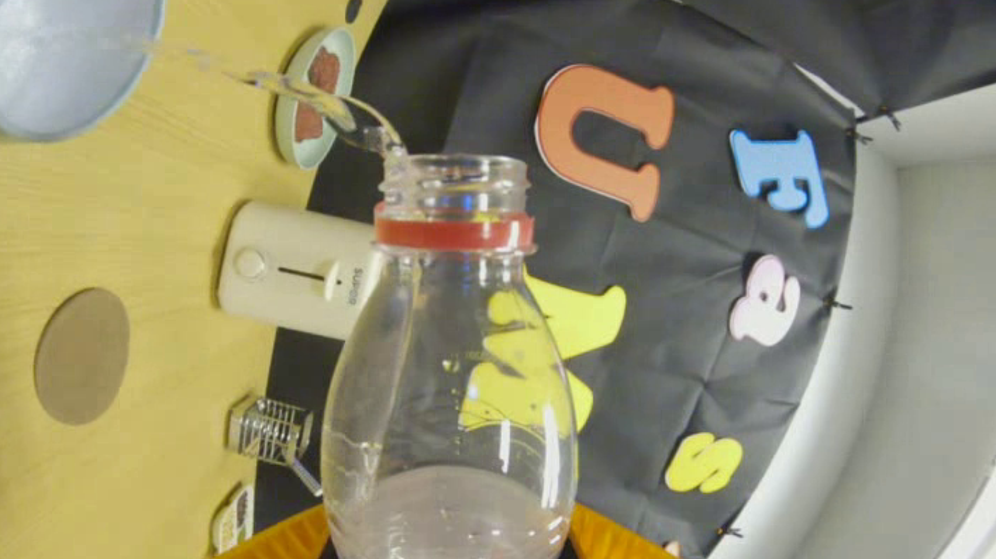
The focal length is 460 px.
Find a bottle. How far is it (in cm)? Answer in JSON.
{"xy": [451, 475], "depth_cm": 8.8}
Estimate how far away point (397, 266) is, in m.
0.093
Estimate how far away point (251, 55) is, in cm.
30.6
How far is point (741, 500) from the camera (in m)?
1.163
